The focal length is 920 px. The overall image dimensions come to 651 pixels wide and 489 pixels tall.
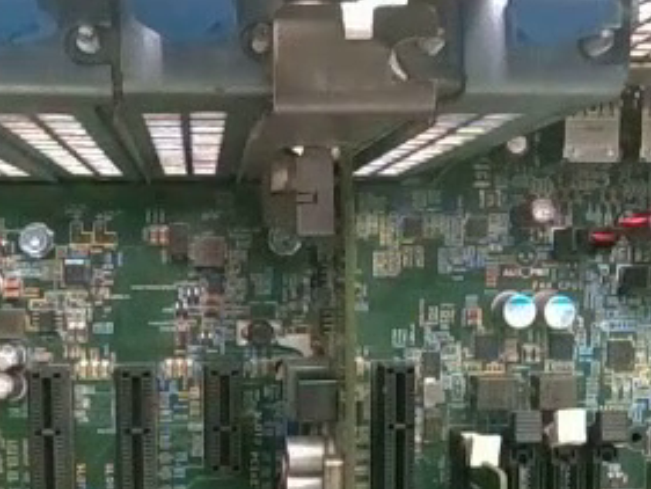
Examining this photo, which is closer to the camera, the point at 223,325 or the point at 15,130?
the point at 15,130

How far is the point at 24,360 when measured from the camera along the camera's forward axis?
0.207m

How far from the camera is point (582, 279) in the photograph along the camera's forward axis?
0.228 metres

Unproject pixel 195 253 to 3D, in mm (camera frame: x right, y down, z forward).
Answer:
(-31, 2, 215)

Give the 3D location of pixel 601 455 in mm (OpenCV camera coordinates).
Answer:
(64, 50, 214)

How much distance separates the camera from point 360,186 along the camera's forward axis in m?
0.221

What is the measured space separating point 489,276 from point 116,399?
9.4cm

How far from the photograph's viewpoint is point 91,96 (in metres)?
0.110

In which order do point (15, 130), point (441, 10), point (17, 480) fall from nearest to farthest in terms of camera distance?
point (441, 10)
point (15, 130)
point (17, 480)

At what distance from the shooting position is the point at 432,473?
0.726 feet

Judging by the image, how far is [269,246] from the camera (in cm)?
21.8

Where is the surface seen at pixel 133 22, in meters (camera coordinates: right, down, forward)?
(-0.022, -0.025, 0.106)

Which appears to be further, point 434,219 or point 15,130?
point 434,219

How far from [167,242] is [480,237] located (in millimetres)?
75

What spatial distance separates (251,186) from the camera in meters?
0.217

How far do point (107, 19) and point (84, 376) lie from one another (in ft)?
0.405

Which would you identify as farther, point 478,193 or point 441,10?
point 478,193

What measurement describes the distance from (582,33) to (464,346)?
0.401 feet

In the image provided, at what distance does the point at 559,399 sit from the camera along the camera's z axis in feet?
0.725

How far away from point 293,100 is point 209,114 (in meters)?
0.018

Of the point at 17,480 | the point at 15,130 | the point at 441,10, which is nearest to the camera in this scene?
the point at 441,10

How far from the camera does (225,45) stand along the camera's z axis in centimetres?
10.9

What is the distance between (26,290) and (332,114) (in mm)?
123
